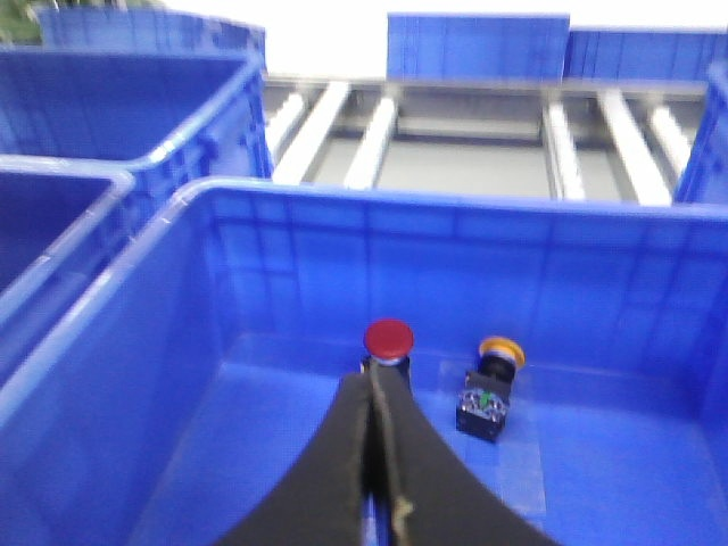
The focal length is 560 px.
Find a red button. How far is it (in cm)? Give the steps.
Pixel: (389, 337)
Endpoints: (364, 339), (414, 339)
Size in pixels = 414 − 364 = 50 px
Physical size ≈ 3.6 cm
Distance = focal length × physical size / size in pixels = 560 × 3.6 / 50 = 40.3 cm
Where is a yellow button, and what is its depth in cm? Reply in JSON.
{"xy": [501, 346], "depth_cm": 43.8}
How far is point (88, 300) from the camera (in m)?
0.313
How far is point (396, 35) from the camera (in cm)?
101.2
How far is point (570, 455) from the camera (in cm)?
39.8
